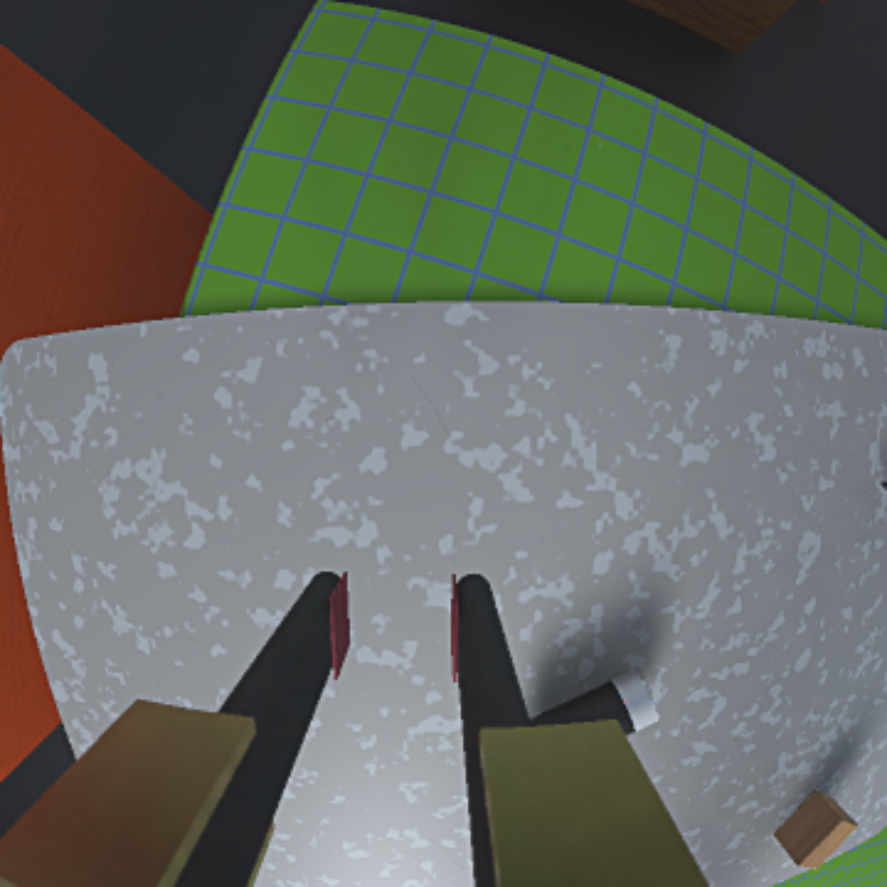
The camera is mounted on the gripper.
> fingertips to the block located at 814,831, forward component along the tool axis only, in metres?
About 0.048 m
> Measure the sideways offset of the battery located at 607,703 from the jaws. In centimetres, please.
7.9 cm to the right
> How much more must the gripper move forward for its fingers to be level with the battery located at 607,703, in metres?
About 0.043 m
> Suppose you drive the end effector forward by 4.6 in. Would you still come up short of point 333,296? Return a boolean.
False
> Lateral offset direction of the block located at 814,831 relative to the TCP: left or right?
Right
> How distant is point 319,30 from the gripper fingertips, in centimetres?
About 23.2 cm
